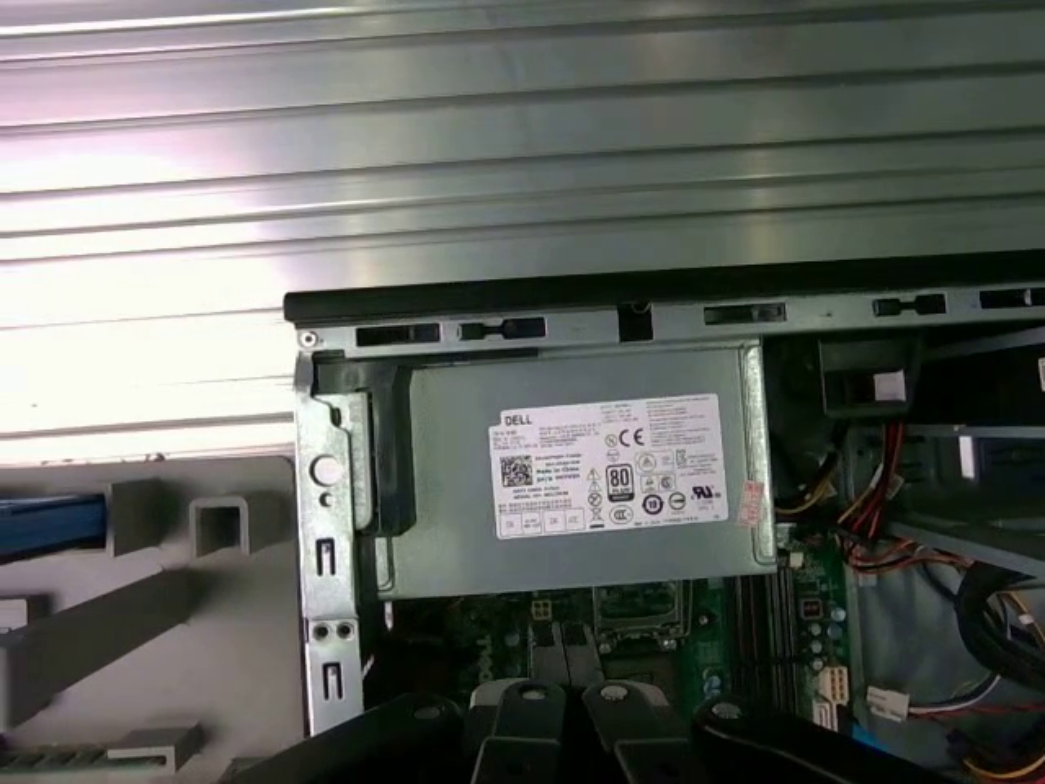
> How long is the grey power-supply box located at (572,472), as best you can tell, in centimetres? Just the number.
11.7
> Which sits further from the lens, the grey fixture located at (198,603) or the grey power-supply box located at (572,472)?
grey fixture
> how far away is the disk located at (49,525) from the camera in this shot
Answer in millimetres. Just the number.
290
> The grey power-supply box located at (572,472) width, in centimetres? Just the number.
7.7
